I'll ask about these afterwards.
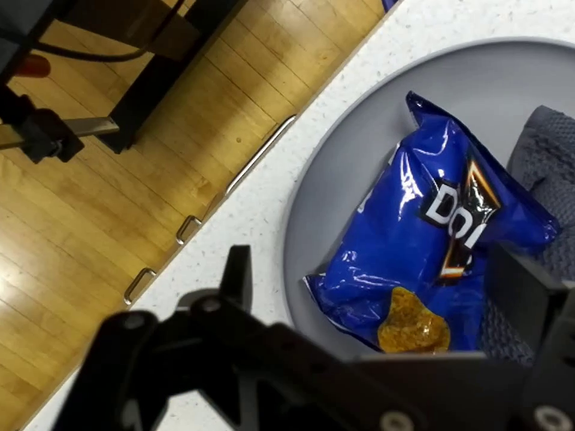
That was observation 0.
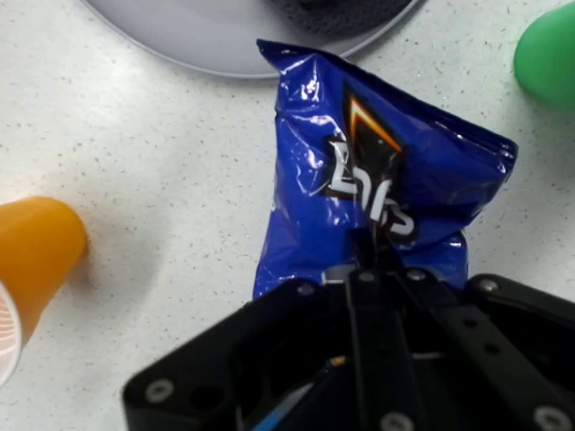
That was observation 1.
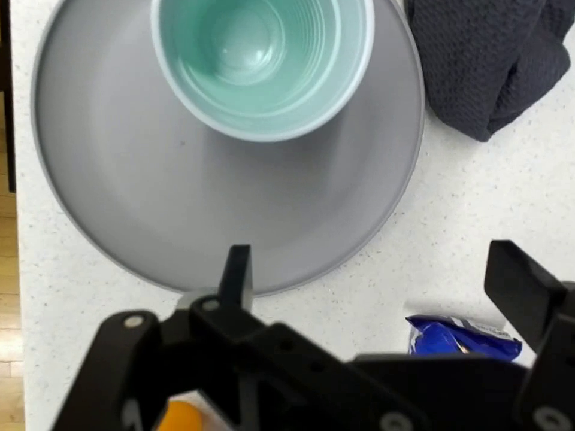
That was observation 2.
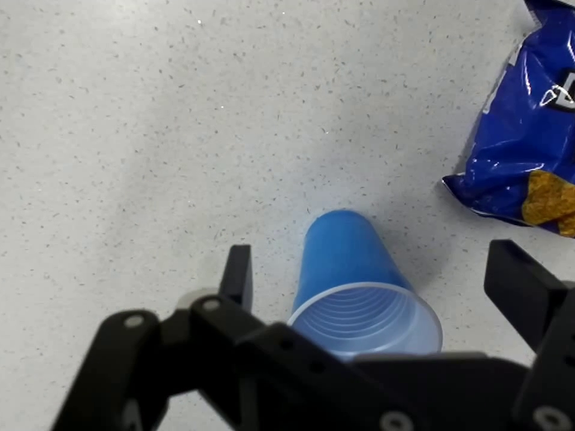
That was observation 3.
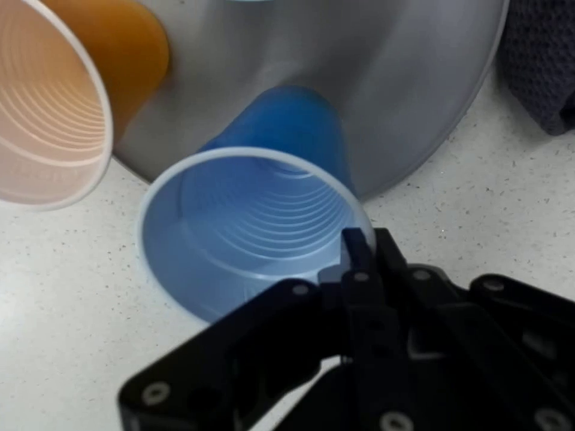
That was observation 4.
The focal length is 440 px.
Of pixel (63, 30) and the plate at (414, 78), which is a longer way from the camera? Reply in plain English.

The plate at (414, 78) is farther.

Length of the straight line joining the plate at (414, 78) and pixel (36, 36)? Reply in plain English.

About 0.208 metres apart.

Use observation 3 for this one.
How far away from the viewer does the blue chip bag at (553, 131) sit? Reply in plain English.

Looks like 0.272 metres.

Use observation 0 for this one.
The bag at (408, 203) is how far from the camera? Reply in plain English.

About 0.243 metres from the camera.

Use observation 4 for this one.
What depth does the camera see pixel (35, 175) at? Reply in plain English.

Its depth is about 0.204 metres.

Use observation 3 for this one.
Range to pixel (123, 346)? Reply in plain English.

0.097 metres from the camera.

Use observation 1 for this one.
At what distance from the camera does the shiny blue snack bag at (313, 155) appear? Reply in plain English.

Maybe 0.160 metres.

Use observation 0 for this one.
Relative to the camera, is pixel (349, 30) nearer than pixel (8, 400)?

yes

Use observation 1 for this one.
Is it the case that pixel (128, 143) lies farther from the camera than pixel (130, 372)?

no

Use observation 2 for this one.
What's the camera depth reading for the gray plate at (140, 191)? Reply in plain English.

The depth is 0.313 metres.

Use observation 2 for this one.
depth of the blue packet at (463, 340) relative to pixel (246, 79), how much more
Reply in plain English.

Something like 0.086 metres.

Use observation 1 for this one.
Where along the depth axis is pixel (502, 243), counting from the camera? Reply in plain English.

Depth: 0.329 metres.

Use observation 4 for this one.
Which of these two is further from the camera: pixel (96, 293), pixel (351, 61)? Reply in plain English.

I think pixel (96, 293).

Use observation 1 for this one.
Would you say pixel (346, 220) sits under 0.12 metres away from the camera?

no

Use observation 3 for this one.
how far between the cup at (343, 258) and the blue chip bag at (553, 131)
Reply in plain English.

Close to 0.153 metres.

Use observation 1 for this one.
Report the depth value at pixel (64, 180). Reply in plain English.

0.299 metres from the camera.

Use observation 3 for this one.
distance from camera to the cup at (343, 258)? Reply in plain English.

0.269 metres or so.

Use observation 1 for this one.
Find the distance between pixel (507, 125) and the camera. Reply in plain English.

The depth is 0.302 metres.

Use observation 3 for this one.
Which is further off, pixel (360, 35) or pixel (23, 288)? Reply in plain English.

That's pixel (23, 288).

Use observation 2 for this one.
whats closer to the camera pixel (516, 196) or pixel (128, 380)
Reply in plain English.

Pixel (128, 380) is nearer the lens.

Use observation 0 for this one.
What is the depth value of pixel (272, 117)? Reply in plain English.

It's about 1.119 metres away.

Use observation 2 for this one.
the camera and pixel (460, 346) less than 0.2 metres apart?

no

